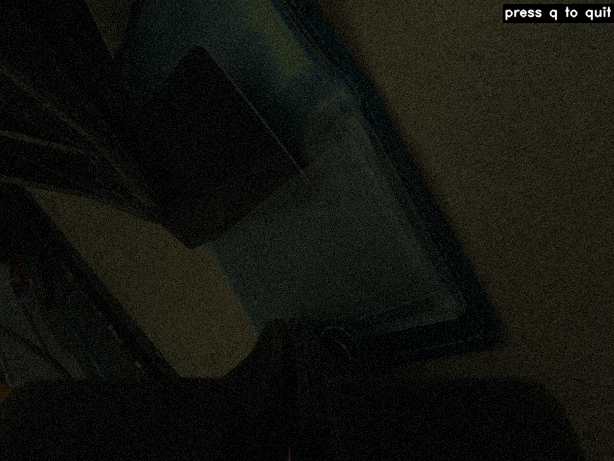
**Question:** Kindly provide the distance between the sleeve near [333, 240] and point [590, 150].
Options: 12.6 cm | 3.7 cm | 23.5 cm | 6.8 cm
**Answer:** 6.8 cm

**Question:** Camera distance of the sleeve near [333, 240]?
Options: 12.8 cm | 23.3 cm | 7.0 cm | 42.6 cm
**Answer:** 12.8 cm

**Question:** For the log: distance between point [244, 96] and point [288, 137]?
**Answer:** 1.7 cm.

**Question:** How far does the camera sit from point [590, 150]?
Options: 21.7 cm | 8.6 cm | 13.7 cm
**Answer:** 8.6 cm

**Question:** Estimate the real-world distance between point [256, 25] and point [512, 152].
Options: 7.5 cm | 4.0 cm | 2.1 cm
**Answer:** 7.5 cm

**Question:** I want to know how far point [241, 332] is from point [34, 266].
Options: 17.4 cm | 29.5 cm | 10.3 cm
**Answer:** 29.5 cm

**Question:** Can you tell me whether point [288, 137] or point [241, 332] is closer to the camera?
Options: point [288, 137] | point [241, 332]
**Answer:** point [288, 137]

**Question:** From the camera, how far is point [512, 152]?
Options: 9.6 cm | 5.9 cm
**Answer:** 9.6 cm

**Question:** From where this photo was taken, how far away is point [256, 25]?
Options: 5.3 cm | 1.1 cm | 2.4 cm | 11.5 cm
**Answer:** 11.5 cm

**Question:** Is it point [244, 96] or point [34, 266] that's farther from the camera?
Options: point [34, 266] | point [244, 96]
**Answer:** point [34, 266]

